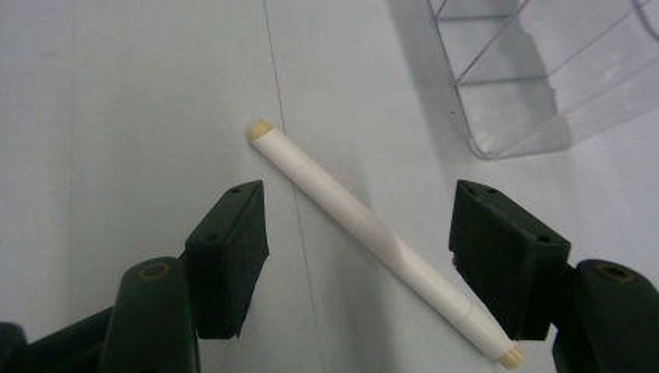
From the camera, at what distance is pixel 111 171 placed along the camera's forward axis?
0.144 meters

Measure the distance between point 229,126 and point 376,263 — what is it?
0.091 metres

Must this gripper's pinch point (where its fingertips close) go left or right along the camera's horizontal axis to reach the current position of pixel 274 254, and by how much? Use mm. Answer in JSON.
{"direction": "left", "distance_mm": 32}

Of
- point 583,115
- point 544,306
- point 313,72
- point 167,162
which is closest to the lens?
point 544,306

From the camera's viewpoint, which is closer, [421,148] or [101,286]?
[101,286]

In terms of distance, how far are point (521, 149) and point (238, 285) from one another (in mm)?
155

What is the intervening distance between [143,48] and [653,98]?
213 mm

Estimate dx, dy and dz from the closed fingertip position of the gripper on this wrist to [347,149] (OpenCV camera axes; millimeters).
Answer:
(0, -24, 48)

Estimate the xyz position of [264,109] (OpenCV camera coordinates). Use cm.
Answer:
(-3.0, -3.6, 16.1)

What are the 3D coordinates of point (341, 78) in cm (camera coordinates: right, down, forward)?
(0.6, -5.4, 17.1)

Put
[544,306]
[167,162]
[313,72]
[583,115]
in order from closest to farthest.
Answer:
[544,306]
[583,115]
[167,162]
[313,72]

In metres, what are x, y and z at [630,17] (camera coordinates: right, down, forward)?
(0.080, -0.045, 0.090)

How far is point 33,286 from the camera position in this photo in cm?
12.9

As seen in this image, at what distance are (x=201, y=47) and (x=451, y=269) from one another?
15.9 cm

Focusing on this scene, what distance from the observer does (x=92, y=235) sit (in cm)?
13.6

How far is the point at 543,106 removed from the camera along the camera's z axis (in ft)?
0.594

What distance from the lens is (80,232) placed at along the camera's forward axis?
0.447ft

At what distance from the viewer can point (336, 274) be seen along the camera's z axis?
144 mm

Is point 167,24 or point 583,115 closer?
point 583,115

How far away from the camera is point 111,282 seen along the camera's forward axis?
133mm

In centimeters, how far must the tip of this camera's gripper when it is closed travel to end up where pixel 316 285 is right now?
4.8

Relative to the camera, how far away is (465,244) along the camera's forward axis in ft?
0.300

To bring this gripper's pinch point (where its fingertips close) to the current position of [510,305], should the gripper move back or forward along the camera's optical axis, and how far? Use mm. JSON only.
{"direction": "back", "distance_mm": 39}

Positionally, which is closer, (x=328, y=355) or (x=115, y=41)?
(x=328, y=355)

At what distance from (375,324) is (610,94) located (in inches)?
4.62

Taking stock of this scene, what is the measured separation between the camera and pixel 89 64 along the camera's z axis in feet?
0.513
